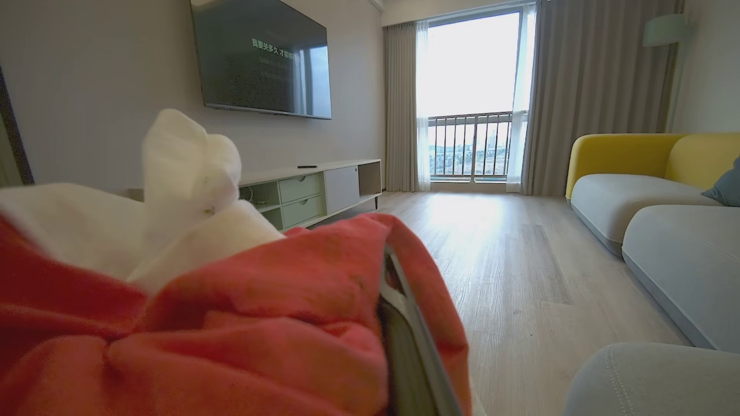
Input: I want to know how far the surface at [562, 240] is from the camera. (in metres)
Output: 1.77
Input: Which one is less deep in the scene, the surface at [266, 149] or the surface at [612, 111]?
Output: surface at [266, 149]
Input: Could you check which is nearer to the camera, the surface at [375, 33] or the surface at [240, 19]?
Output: surface at [240, 19]
